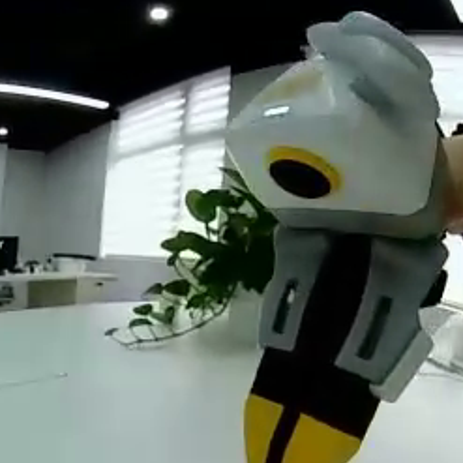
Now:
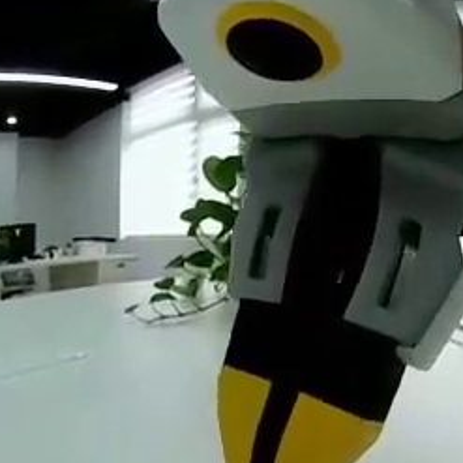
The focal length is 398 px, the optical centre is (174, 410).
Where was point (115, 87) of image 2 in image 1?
[106, 105]
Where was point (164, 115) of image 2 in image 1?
[151, 136]
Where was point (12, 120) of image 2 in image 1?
[3, 131]
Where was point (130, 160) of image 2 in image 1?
[114, 179]
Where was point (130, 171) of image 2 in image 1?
[114, 190]
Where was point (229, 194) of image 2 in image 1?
[208, 225]
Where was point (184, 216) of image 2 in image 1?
[165, 245]
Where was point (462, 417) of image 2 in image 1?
[412, 440]
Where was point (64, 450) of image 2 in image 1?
[53, 457]
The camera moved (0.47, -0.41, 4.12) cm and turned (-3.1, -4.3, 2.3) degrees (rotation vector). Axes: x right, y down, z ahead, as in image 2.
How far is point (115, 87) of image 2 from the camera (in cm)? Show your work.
Same point in image 1: (106, 105)
Lens distortion: too large to triangulate
Estimated depth ≈ 309.4 cm
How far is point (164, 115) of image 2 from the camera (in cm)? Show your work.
Same point in image 1: (151, 136)
Lens distortion: too large to triangulate
Estimated depth ≈ 311.8 cm
